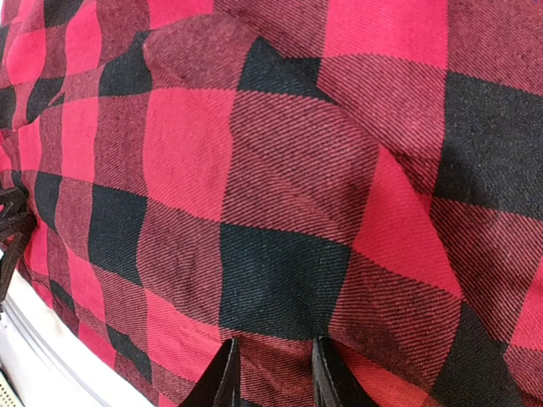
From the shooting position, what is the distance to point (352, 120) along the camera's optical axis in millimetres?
73

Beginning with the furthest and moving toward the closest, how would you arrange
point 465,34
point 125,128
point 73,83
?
point 73,83 > point 125,128 > point 465,34

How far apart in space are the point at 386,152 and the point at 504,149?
0.035m

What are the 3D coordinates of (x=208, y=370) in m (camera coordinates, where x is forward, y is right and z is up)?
(0.070, -0.018, -0.047)

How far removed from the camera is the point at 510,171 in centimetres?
6.0

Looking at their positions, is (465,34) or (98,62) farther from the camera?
(98,62)

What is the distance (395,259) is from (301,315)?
3.2 centimetres

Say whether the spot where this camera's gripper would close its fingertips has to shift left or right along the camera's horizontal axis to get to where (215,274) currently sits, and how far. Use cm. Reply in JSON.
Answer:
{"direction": "left", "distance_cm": 1.9}

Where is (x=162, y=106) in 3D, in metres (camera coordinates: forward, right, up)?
(0.091, -0.038, 0.033)

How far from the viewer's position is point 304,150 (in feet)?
0.239

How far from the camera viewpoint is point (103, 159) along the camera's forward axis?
4.33 inches

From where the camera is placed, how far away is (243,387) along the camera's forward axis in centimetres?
9.2

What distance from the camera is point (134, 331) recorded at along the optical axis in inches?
4.64

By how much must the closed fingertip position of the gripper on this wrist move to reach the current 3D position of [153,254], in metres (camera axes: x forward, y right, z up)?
(0.008, -0.046, 0.033)

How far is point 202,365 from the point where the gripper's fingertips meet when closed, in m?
0.032

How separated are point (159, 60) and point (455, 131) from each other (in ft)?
0.310

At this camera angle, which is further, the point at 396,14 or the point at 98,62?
the point at 98,62

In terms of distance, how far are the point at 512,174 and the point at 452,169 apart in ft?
0.061

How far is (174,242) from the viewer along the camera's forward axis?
0.096m

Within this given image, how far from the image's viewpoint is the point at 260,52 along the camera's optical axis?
2.97 inches

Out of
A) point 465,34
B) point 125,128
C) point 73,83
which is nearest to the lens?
point 465,34

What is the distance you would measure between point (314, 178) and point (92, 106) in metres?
0.108

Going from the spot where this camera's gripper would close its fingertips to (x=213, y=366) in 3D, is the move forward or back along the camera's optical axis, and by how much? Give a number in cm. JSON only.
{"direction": "back", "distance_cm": 2.1}

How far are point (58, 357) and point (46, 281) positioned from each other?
4.32 inches

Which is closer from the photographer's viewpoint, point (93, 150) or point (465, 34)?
point (465, 34)

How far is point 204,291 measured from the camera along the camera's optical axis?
0.091 m

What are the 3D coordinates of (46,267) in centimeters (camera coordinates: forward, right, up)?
(15.6, -15.9, -4.6)
